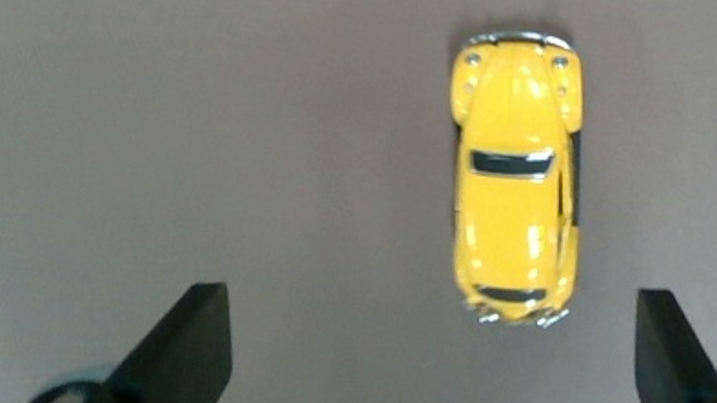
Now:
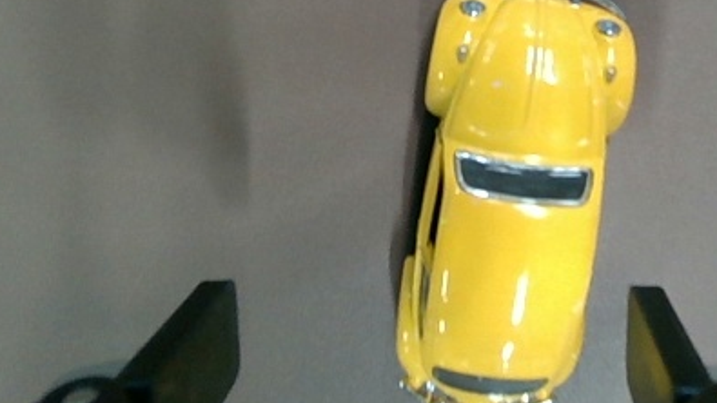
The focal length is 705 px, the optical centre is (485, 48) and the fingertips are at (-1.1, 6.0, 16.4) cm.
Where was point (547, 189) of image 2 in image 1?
[525, 169]
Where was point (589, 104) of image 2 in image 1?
[549, 113]
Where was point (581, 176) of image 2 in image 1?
[547, 159]
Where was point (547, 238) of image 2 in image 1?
[527, 200]
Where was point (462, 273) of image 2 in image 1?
[480, 226]
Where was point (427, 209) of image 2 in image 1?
[459, 183]
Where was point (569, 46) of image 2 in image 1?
[534, 77]
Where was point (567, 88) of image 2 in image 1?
[534, 103]
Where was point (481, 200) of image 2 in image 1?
[485, 178]
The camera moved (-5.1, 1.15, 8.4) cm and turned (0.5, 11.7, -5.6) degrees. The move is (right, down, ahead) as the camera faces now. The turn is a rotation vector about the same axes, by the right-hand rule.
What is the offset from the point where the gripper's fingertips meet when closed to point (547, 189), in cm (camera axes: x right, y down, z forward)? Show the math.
Match in image 1: (525, 169)
Lens distortion: small
Corrected for the turn = (525, 169) rotated by (-0.5, -11.7, 5.6) degrees = (368, 173)
Disparity in x = 368 - 547 = -179 px
Pixels from centre = 368 - 485 = -117 px
Depth = (focal length · move right - pixels from centre · move ahead) / disparity = (705 · (-5.1) - (-117) · 8.4) / (-179) = (-3595.5 - (-982.8)) / (-179) = -2612.7 / (-179) = 14.6 cm
Right of the camera = (x - centre x) · depth / focal length = (547 - 485) · 14.6 / 705 = 1.3 cm
Down from the camera = (y - centre y) · depth / focal length = (189 - 48) · 14.6 / 705 = 2.9 cm
From the fingertips = (right, down, depth) - fingertips = (1.3, 2.9, 14.6) - (-1.1, 6.0, 16.4) = (2.4, -3.1, -1.8) cm
Between the fingers? no
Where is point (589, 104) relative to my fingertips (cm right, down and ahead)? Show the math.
Match in image 1: (549, 113)
Lens distortion: small
Corrected for the turn = (549, 113) rotated by (-0.5, -11.7, 5.6) degrees = (398, 118)
Disparity in x = 398 - 589 = -191 px
Pixels from centre = 398 - 485 = -87 px
Depth = (focal length · move right - pixels from centre · move ahead) / disparity = (705 · (-5.1) - (-87) · 8.4) / (-191) = (-3595.5 - (-730.8)) / (-191) = -2864.7 / (-191) = 15.0 cm
Right of the camera = (x - centre x) · depth / focal length = (589 - 485) · 15.0 / 705 = 2.2 cm
Down from the camera = (y - centre y) · depth / focal length = (104 - 48) · 15.0 / 705 = 1.2 cm
From the fingertips = (right, down, depth) - fingertips = (2.2, 1.2, 15.0) - (-1.1, 6.0, 16.4) = (3.3, -4.8, -1.4) cm
Between the fingers? no
